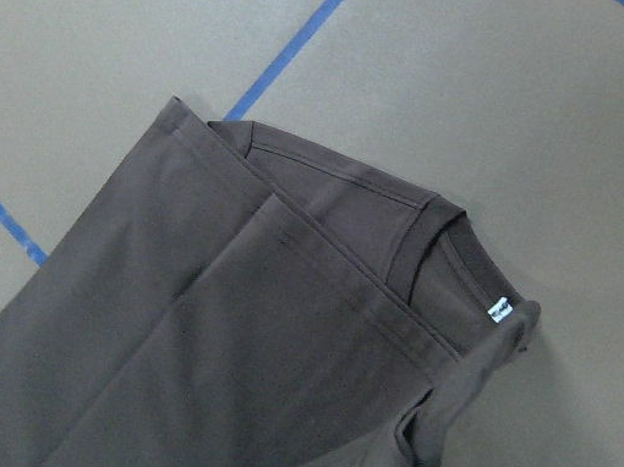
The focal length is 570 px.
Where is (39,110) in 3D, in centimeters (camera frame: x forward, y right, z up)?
(44.9, -21.2, 9.6)

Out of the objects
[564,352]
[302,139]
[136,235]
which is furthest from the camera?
[136,235]

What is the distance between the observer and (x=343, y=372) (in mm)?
360

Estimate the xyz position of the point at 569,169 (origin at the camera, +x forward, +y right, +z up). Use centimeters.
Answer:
(33.9, 15.6, 3.9)

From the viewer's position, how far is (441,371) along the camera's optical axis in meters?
0.344

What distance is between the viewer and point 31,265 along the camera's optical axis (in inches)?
17.12

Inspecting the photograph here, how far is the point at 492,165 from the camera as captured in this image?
0.351m

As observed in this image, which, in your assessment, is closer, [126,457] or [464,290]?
[464,290]

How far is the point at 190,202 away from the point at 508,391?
0.245 metres

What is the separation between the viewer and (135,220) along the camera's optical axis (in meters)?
0.415

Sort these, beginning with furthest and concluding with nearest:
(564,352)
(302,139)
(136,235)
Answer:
(136,235)
(302,139)
(564,352)

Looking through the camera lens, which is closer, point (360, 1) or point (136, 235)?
point (360, 1)

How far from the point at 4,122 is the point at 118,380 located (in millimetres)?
226

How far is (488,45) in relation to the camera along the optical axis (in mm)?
360

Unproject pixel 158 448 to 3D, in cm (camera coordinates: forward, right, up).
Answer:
(38.9, -10.5, -14.7)

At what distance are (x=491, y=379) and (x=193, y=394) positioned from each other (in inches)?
7.72

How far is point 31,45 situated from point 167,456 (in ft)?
1.096

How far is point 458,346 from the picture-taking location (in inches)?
13.54

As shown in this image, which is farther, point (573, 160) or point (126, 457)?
point (126, 457)

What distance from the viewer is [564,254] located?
334mm

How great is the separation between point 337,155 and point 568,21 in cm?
16.6

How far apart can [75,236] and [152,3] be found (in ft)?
0.606

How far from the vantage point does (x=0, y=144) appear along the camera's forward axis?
1.494 feet
